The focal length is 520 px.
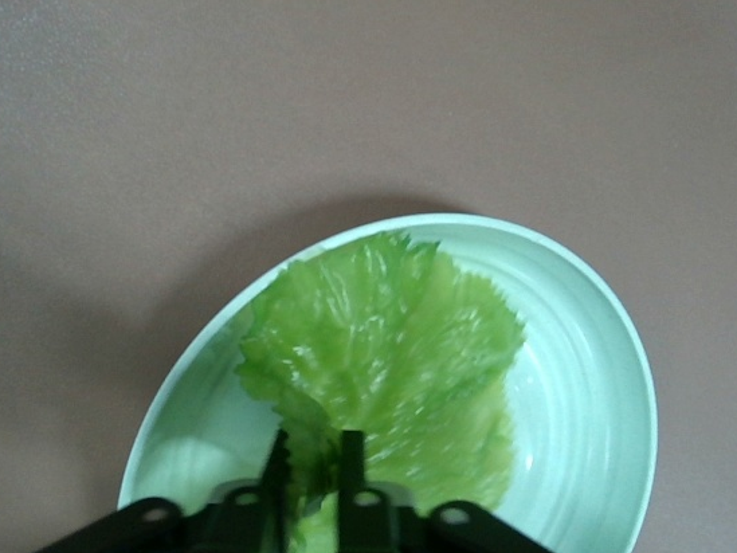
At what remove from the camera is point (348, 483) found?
0.13 metres

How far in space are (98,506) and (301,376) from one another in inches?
3.38

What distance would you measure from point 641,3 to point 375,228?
0.15m

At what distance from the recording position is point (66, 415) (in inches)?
6.26

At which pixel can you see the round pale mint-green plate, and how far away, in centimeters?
(591, 400), 20.8 centimeters

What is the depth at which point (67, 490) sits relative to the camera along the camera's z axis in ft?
0.53

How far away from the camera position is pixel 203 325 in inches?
6.68

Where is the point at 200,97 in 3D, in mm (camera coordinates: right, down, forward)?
(-52, -55, 160)

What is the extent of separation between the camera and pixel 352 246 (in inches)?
6.05

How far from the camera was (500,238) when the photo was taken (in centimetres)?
17.5

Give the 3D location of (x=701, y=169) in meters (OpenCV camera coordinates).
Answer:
(0.147, -0.047, 0.234)

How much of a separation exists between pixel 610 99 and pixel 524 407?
128mm

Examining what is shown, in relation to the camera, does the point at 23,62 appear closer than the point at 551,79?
Yes

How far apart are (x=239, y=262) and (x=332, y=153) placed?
0.05m

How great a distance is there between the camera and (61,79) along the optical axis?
0.479ft

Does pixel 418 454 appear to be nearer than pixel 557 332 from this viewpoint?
Yes

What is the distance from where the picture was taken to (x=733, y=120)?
0.774 ft

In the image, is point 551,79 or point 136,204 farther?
point 551,79
